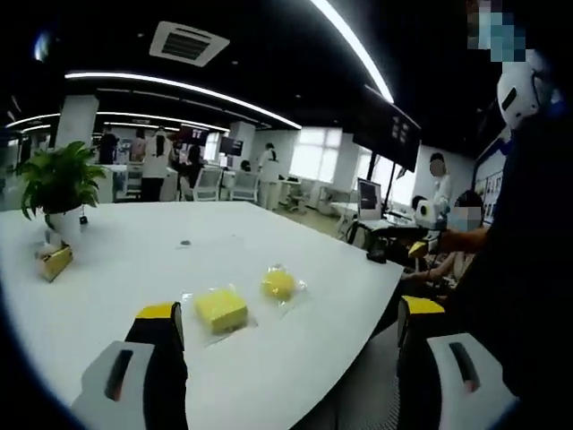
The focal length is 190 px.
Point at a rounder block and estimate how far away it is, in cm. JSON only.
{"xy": [278, 283], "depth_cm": 43.3}
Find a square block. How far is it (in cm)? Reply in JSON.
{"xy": [220, 309], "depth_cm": 29.6}
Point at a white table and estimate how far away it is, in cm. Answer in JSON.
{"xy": [134, 260], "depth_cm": 39.1}
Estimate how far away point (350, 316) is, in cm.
39.7
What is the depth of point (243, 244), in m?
0.694
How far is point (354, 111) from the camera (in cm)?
386.8
